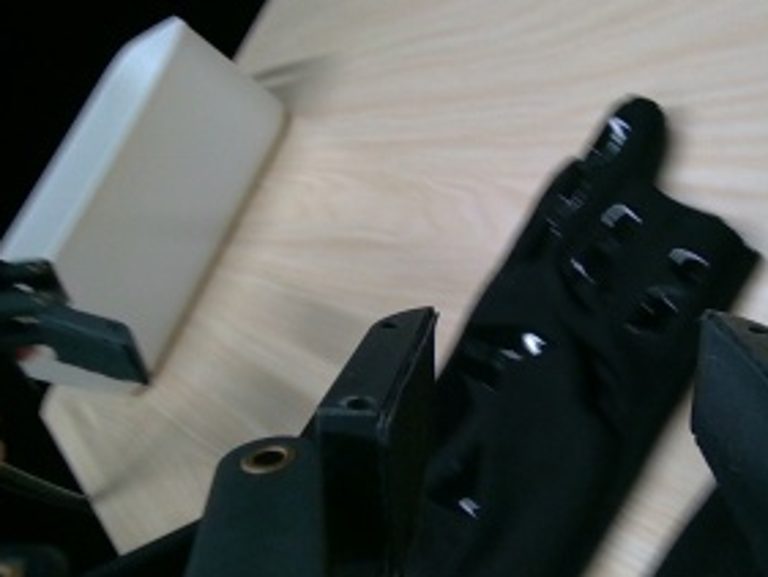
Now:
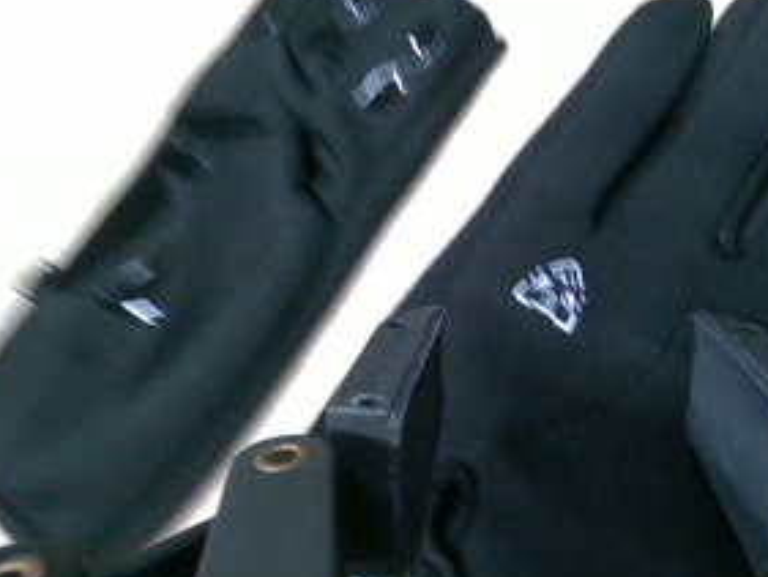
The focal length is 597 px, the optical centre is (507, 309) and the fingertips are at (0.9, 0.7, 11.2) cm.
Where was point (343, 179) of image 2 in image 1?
[622, 394]
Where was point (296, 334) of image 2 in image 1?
[592, 538]
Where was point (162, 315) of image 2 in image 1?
[479, 508]
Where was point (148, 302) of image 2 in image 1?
[469, 498]
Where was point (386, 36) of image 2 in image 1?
[648, 261]
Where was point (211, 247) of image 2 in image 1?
[514, 448]
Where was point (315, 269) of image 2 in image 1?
[604, 475]
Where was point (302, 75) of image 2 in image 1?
[576, 297]
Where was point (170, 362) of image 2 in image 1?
[491, 556]
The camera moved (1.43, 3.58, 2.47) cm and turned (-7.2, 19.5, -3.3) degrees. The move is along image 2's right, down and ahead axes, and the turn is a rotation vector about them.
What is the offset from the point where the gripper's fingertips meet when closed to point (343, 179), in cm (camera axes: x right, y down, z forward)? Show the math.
Same point in image 1: (622, 394)
Lens distortion: small
Corrected for the turn = (622, 394) rotated by (7.2, -19.5, 3.3) degrees = (414, 318)
Shift in y = 318 - 179 = 139 px
Pixels from centre = 318 - 309 = 9 px
Depth = (focal length × move down - pixels from centre × move ahead) / shift = (597 × 3.58 - 9 × 2.47) / 139 = (2137.26 - 22.23) / 139 = 2115.03 / 139 = 15.2 cm
Right of the camera = (x - centre x) × depth / focal length = (343 - 507) × 15.2 / 597 = -4.2 cm
Down from the camera = (y - centre y) × depth / focal length = (179 - 309) × 15.2 / 597 = -3.3 cm
Offset = (right, down, depth) - fingertips = (-4.2, -3.3, 15.2) - (0.9, 0.7, 11.2) = (-5.1, -4.0, 4.0) cm
Would closing now pinch that exact spot? no
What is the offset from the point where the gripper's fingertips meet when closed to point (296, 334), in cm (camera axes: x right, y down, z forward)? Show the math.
Same point in image 1: (592, 538)
Lens distortion: small
Corrected for the turn = (592, 538) rotated by (7.2, -19.5, 3.3) degrees = (376, 456)
Shift in y = 456 - 334 = 122 px
Pixels from centre = 456 - 309 = 147 px
Depth = (focal length × move down - pixels from centre × move ahead) / shift = (597 × 3.58 - 147 × 2.47) / 122 = (2137.26 - 363.09) / 122 = 1774.17 / 122 = 14.5 cm
Right of the camera = (x - centre x) × depth / focal length = (296 - 507) × 14.5 / 597 = -5.1 cm
Down from the camera = (y - centre y) × depth / focal length = (334 - 309) × 14.5 / 597 = 0.6 cm
Offset = (right, down, depth) - fingertips = (-5.1, 0.6, 14.5) - (0.9, 0.7, 11.2) = (-6.0, -0.1, 3.3) cm
Would closing now pinch that exact spot? no
